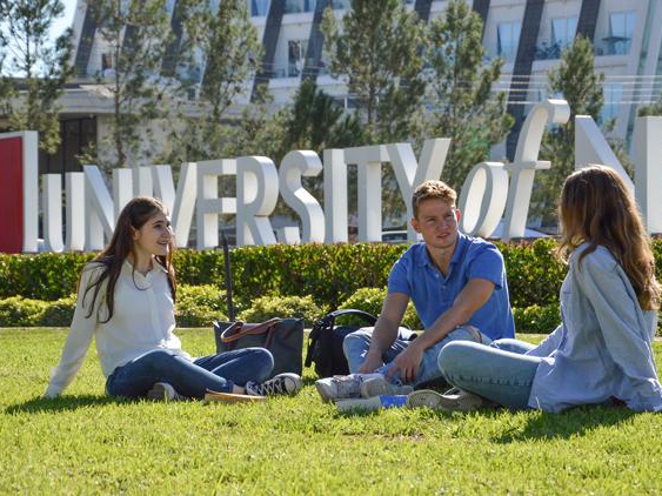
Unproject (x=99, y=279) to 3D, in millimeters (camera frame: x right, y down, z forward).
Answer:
(-1429, 192, 7660)

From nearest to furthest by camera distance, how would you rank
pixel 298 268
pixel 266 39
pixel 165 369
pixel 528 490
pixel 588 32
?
1. pixel 528 490
2. pixel 165 369
3. pixel 298 268
4. pixel 588 32
5. pixel 266 39

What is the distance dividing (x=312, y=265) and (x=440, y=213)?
980 cm

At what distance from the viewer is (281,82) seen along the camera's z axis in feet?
155

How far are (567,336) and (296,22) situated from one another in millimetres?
42510

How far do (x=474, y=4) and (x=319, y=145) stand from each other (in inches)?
705

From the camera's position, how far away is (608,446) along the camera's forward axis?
18.0 ft

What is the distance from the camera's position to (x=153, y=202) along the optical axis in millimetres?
7818

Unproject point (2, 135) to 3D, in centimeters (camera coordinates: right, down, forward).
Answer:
(-602, -206, 2285)

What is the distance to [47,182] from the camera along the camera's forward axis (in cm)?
2336

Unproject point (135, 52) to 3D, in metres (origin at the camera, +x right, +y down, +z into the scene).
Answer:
(-4.73, -4.75, 30.09)

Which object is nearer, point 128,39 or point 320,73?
point 128,39

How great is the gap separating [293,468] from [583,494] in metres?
1.27

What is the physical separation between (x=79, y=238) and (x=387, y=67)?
9.05 m

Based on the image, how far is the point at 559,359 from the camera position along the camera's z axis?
20.7ft

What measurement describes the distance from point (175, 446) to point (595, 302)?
6.99 feet

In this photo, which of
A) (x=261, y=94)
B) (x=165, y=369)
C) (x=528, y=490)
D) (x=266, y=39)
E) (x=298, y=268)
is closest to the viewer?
(x=528, y=490)

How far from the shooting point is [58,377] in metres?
7.82

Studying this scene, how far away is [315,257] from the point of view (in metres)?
17.1

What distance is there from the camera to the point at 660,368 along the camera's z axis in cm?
932

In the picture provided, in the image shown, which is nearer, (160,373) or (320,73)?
(160,373)

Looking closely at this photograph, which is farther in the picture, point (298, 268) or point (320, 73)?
point (320, 73)

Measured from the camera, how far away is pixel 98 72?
31646mm
